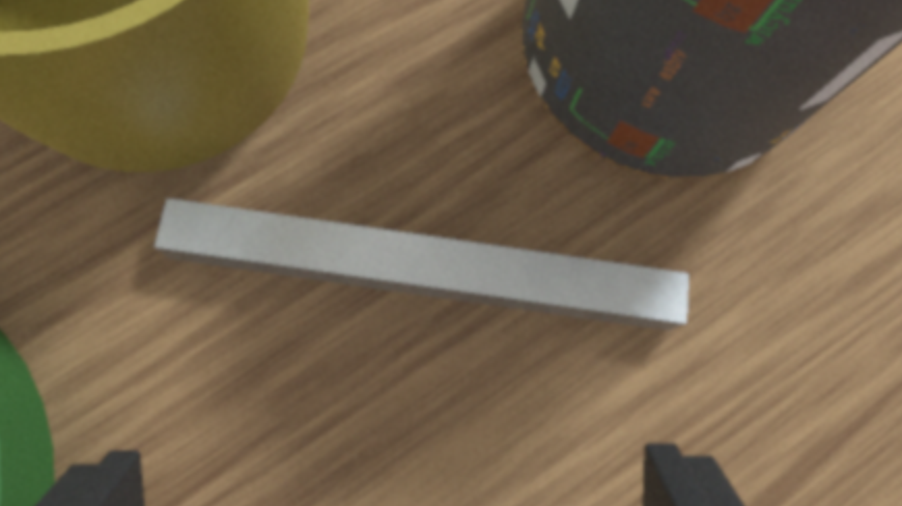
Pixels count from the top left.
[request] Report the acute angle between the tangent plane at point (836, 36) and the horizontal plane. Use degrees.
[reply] 90 degrees
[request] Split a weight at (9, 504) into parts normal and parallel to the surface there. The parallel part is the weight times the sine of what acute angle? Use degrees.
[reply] 89 degrees
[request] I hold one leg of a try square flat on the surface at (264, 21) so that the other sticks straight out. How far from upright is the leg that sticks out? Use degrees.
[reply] 88 degrees
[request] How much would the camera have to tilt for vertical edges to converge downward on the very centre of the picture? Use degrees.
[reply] 13 degrees
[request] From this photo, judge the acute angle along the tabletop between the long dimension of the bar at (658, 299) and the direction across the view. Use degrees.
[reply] 8 degrees
